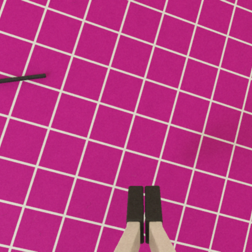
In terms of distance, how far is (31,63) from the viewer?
194 millimetres

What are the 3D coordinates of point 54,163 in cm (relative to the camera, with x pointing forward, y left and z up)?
(19.1, 5.1, -2.7)

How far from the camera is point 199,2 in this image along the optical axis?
0.696 ft

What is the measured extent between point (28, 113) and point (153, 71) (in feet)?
0.319

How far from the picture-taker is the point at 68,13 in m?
0.200

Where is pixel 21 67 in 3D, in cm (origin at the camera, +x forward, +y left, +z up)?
(19.3, 7.5, 4.2)

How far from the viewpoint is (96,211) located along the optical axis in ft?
0.629

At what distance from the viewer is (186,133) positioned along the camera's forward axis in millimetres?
203

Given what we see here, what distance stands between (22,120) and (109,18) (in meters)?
0.099

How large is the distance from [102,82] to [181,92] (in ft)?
0.204

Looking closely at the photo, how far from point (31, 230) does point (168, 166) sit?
0.352ft

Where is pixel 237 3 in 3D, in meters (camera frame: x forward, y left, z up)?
(0.216, -0.093, 0.103)

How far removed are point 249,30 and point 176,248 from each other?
18.5cm

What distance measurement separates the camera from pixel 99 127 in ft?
0.644

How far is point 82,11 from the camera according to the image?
0.659 feet

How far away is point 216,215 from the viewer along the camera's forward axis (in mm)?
201

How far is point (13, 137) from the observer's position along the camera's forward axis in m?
0.189
